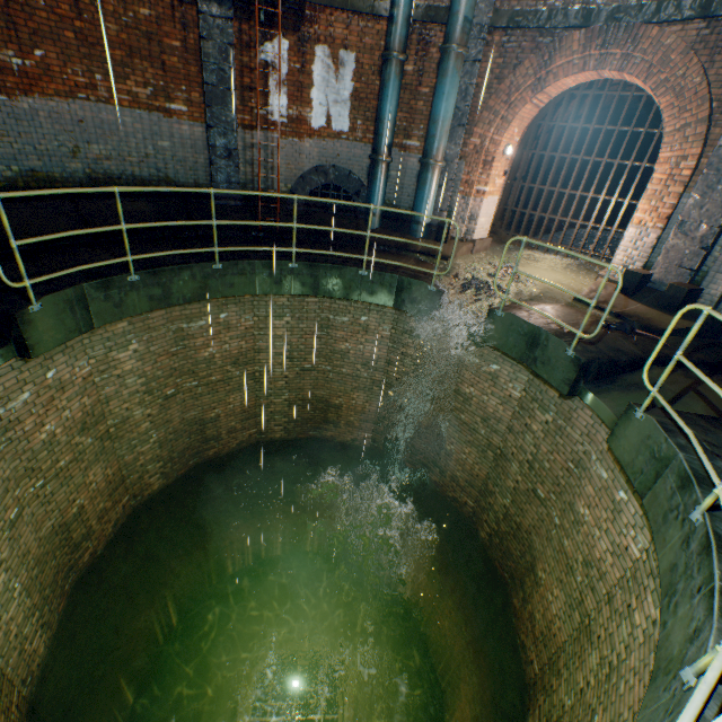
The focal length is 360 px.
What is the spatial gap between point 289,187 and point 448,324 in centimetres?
577

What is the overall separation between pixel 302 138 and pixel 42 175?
218 inches

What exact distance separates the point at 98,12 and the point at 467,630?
15.0 metres

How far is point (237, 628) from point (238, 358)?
887 cm

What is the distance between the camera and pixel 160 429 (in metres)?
7.55

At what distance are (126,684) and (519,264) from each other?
48.4 ft

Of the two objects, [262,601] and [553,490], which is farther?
[262,601]

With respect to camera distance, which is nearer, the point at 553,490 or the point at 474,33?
the point at 553,490

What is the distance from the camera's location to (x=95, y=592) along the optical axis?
6.93 meters

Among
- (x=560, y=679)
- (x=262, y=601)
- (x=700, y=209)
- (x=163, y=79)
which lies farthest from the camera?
(x=262, y=601)

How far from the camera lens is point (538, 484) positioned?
20.8 ft

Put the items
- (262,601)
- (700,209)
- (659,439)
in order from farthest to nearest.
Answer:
(262,601)
(700,209)
(659,439)

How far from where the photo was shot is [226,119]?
27.2 feet

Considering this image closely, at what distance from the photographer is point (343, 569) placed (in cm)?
1255

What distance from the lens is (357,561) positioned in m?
12.7

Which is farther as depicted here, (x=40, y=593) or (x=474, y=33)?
(x=474, y=33)

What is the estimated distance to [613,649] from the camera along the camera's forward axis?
4000mm

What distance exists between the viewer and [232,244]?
778 cm

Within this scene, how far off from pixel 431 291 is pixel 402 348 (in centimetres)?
165

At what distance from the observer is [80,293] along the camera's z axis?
5.05m

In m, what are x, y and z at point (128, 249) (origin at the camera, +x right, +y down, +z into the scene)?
(-3.51, -1.68, 5.45)

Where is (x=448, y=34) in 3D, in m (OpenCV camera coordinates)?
(1.84, -6.89, 7.61)

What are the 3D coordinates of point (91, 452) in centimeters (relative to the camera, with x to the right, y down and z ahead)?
(-463, 158, 621)
